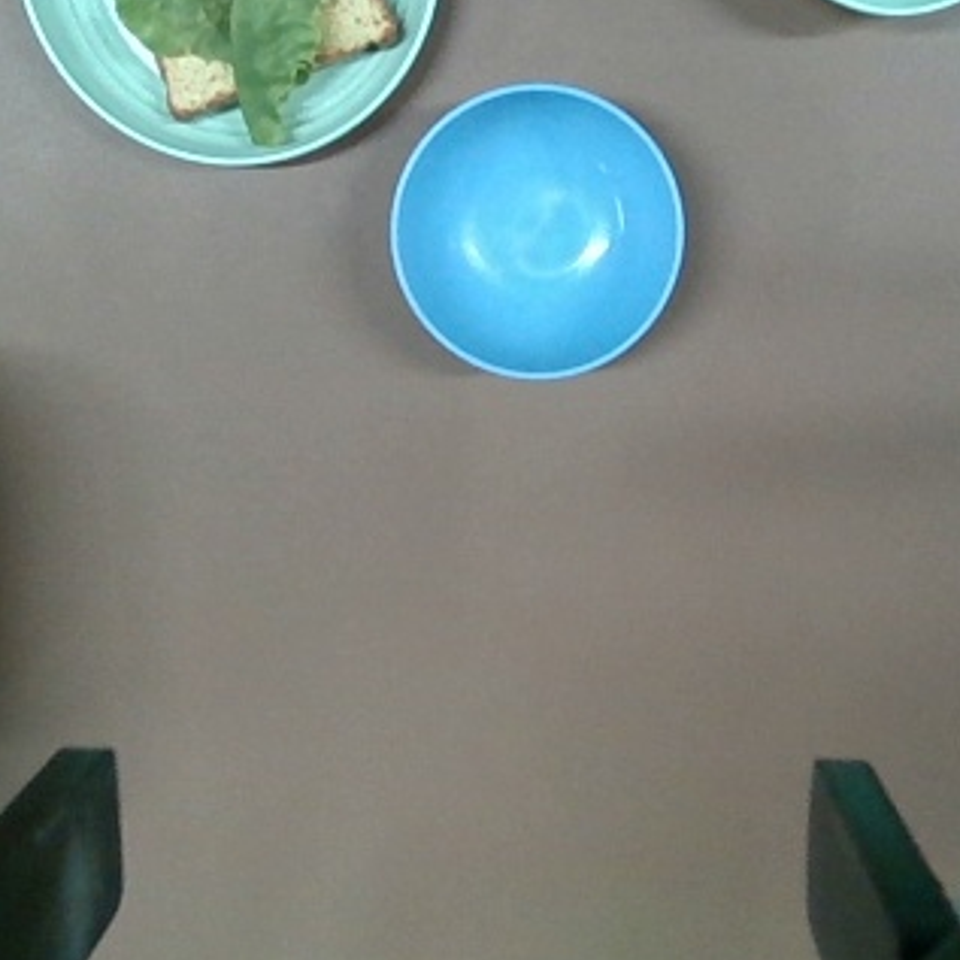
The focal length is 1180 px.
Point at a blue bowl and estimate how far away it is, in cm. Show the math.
Position in the image: (540, 213)
Edges: (537, 86), (537, 377)
Size in pixels = 377 - 86 = 291 px
Physical size ≈ 13.5 cm
Distance = focal length × physical size / size in pixels = 1180 × 13.5 / 291 = 54.7 cm
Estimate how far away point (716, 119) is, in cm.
58.1
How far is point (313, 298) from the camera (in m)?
0.599
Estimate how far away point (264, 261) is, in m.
0.596
